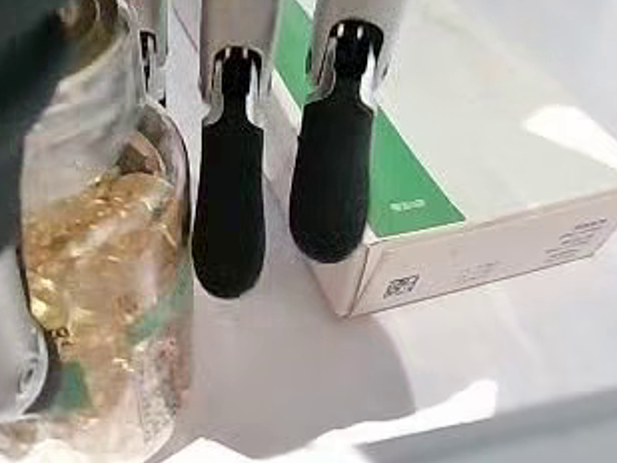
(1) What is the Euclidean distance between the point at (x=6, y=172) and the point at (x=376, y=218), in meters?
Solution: 0.118
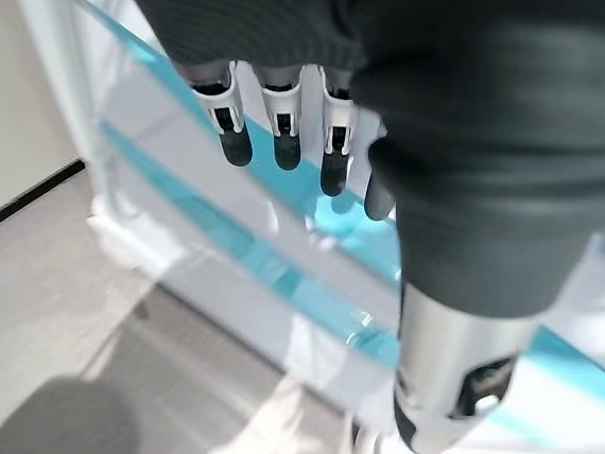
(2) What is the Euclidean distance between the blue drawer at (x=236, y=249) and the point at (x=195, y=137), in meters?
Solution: 0.128
